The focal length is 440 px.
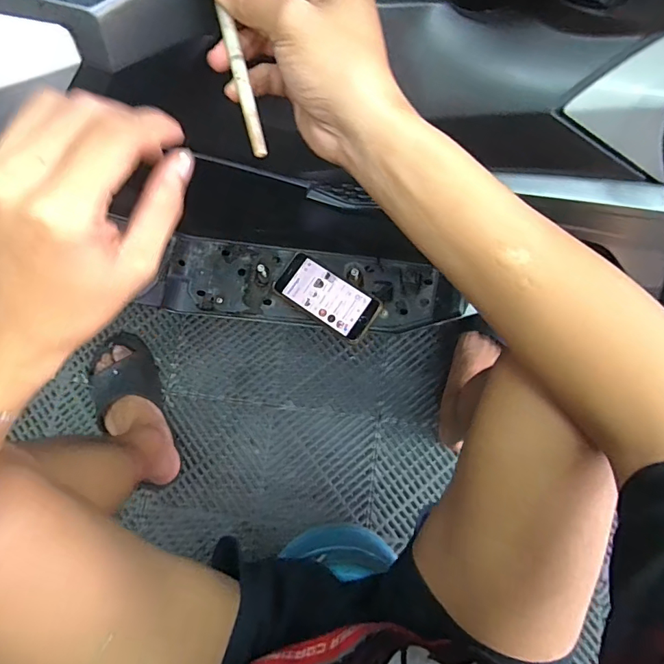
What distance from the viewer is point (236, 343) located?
0.855 metres

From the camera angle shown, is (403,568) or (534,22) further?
(403,568)

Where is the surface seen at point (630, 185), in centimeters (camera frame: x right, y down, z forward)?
(22.4, -11.1, 33.0)

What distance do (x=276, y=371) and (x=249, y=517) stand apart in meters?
0.254

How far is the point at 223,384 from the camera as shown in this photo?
845mm

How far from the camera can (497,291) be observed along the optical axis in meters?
0.253

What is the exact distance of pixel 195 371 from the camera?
0.847m

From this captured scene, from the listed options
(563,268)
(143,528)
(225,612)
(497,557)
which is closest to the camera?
(563,268)

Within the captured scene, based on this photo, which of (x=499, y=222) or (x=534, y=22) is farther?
(x=534, y=22)

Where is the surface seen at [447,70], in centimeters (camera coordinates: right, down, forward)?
(8.7, -19.7, 32.2)

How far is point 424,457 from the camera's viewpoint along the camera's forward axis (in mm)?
829

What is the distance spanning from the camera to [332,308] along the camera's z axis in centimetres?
57.3

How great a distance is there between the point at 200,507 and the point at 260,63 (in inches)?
28.99

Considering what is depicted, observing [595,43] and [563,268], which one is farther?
[595,43]

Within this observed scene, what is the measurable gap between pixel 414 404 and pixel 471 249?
2.086 feet

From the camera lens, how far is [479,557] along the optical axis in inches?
15.05

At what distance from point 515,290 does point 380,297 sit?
334 mm

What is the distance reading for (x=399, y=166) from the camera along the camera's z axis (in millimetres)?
238

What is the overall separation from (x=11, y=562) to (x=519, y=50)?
1.601 ft

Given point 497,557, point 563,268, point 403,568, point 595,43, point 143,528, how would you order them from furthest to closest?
point 143,528 → point 403,568 → point 497,557 → point 595,43 → point 563,268

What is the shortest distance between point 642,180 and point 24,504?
49.6 cm

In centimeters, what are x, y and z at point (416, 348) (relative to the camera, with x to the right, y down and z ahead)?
(16.1, 2.9, 85.3)

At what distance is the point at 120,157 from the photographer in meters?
0.188
